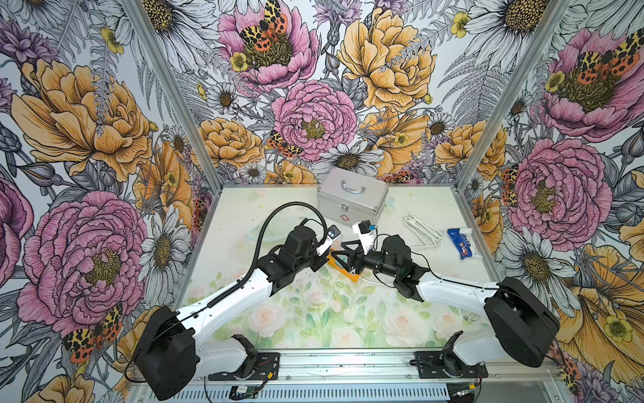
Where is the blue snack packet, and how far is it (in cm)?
(462, 242), 99.7 cm
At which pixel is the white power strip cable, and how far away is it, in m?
(430, 237), 1.031 m
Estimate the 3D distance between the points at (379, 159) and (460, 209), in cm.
43.0
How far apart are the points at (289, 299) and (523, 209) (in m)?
0.867
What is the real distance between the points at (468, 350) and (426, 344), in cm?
21.7
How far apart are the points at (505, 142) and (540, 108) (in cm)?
17.6
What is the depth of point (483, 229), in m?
1.113
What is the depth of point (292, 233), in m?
0.608
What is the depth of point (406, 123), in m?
1.020
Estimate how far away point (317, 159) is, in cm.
115.6
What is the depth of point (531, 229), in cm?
84.6
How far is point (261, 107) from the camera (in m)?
0.971
